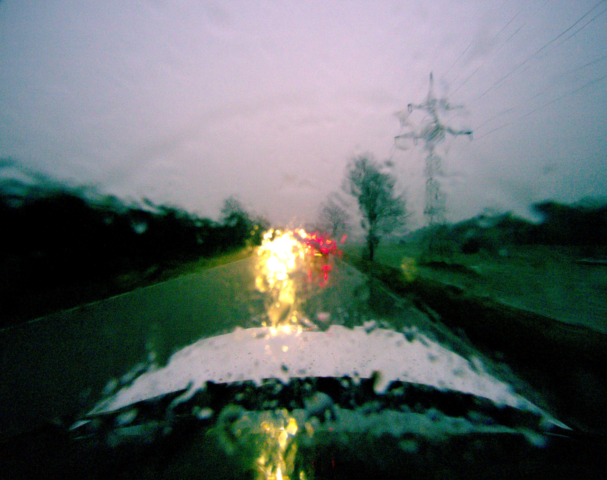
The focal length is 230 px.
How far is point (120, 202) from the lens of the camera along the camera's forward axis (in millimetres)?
16651

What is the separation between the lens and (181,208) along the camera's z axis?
80.5 feet

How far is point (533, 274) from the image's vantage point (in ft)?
98.0

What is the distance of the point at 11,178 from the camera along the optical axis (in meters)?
9.25

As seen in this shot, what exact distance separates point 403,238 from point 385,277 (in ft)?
6.13

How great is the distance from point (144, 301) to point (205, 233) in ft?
66.8

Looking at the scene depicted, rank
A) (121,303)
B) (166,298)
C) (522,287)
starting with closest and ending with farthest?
(121,303), (166,298), (522,287)

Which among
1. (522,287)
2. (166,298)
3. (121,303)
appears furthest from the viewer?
(522,287)

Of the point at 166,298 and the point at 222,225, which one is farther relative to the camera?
the point at 222,225

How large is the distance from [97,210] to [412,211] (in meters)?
22.7

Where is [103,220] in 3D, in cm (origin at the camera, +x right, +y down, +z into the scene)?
(-1067, -92, 1185)

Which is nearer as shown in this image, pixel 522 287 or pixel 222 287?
pixel 222 287

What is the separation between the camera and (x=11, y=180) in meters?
9.20

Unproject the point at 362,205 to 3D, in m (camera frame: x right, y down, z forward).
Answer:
(5.62, -3.39, 23.39)

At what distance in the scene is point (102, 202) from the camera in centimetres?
1603

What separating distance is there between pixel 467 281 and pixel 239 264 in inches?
991

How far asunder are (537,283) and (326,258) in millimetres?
23975

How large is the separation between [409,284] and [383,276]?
1.61m

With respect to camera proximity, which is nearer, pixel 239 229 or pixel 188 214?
pixel 188 214

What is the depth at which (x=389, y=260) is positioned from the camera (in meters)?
7.70

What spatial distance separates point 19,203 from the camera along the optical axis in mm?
9367

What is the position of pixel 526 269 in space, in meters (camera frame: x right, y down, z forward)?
(32.22, 4.53, 33.41)

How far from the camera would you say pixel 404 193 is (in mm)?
24079
